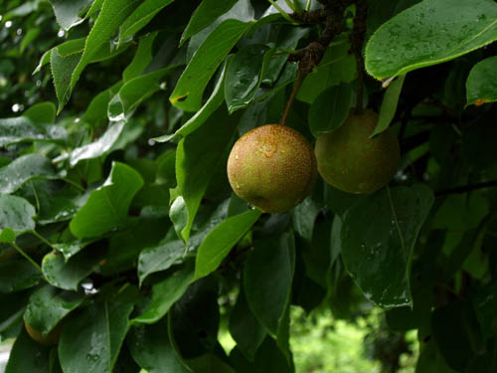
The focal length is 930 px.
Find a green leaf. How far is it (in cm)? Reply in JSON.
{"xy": [202, 160], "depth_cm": 64.4}
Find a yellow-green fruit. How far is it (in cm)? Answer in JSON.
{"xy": [272, 168], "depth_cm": 59.3}
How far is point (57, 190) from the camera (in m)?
0.90
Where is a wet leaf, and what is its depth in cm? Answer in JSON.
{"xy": [385, 242], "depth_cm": 68.3}
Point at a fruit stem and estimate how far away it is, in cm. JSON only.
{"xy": [292, 95], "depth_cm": 62.4}
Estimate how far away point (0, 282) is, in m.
0.81
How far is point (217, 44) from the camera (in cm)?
60.7
